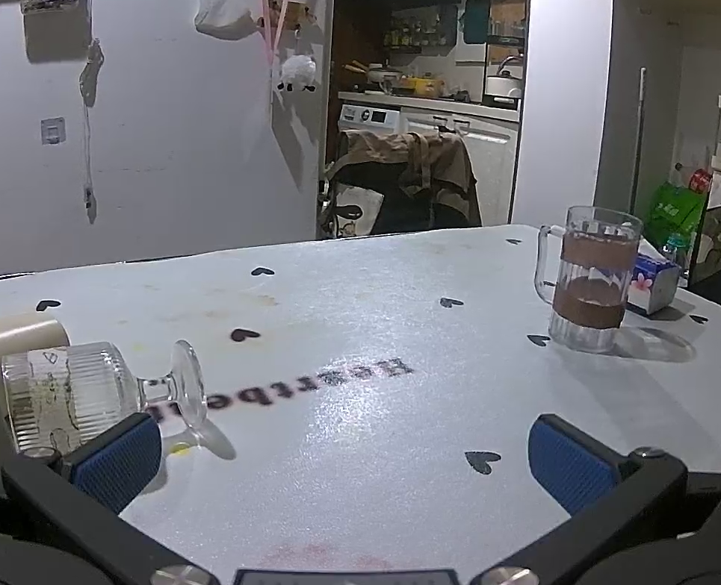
Input: Less than 3 ft between the lens and the white table near [347, 342]?
Output: yes
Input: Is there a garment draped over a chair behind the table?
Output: Yes, a brown and black garment is draped there.
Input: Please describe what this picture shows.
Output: The picture shows a white table decorated with dark hearts, holding a footed glass lying on its side, a clear mug with brown bands and a tissue box, with gripper jaws in the foreground and a kitchen area in the background.
Input: Tell me the distance between the surface at [516, 73] and the surface at [397, 7].
Output: 5.0 ft
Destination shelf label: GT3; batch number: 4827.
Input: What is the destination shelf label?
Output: The destination shelf label is GT3.
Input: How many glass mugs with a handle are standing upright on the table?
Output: There is one glass mug with a handle standing upright on the table.
